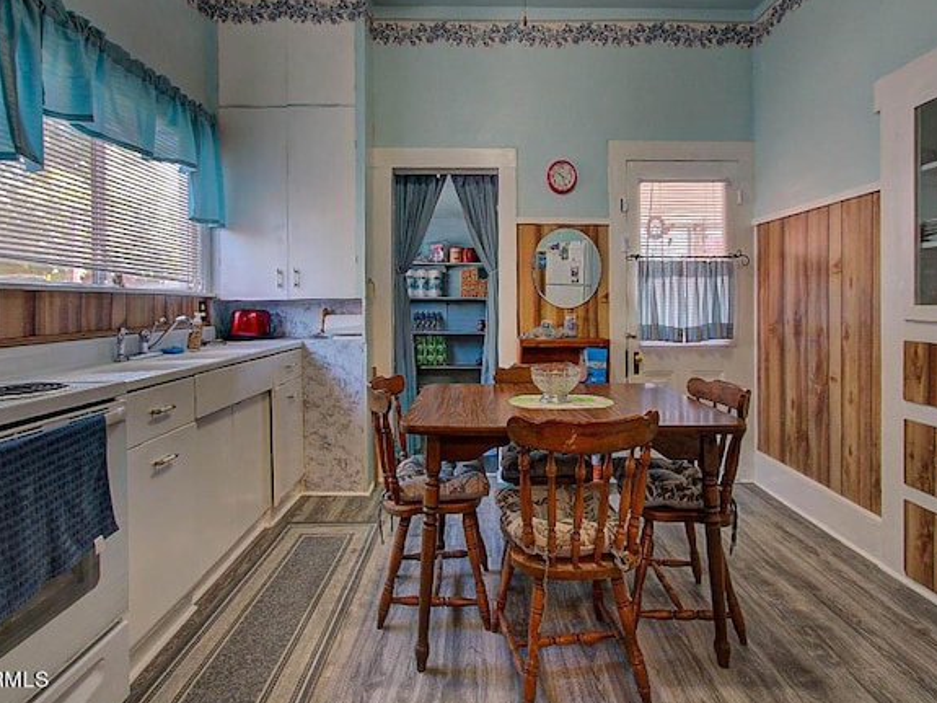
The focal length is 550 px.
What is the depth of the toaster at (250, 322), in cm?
352.1
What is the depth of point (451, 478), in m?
2.07
